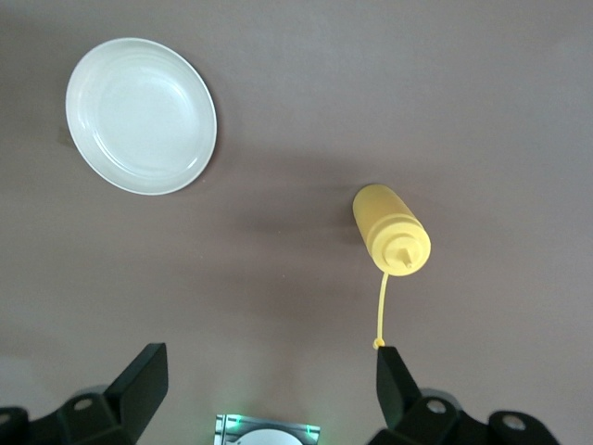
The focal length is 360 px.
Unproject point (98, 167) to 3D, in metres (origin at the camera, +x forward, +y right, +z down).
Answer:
(0.496, -0.279, -0.079)

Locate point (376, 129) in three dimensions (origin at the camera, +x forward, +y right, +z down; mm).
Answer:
(489, 106, -129)

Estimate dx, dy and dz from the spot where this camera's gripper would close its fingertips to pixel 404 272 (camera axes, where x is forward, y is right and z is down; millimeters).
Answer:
(215, 122, -9)

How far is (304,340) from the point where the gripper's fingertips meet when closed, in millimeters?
468

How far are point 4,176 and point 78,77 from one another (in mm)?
202

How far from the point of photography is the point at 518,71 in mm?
462

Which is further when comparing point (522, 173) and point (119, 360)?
point (119, 360)

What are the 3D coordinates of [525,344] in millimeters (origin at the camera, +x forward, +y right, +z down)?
(605, 387, 205)

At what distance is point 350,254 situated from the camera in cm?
55.4

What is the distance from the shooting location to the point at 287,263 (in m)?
0.561

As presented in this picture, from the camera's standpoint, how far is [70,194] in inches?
20.84

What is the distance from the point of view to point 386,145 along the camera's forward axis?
496mm

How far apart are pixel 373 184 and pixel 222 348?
376 millimetres

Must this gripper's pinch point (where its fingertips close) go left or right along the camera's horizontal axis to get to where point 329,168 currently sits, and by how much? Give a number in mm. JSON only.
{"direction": "right", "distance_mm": 54}

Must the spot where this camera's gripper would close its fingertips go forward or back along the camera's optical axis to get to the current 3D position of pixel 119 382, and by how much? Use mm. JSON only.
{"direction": "back", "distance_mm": 45}

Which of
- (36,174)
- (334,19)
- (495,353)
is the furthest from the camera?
(495,353)

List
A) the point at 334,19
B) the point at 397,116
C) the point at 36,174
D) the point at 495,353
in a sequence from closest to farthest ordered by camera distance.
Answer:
the point at 334,19, the point at 397,116, the point at 36,174, the point at 495,353

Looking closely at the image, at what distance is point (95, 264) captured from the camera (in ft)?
1.863

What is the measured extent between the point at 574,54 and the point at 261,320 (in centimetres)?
57.8

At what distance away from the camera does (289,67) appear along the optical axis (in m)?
0.465

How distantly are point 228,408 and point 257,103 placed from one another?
1.782ft

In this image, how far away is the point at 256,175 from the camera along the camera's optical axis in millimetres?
514

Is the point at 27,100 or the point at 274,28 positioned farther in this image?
the point at 27,100

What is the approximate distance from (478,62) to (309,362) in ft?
1.721

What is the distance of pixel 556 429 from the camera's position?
0.670 m

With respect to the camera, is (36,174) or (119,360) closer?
(36,174)
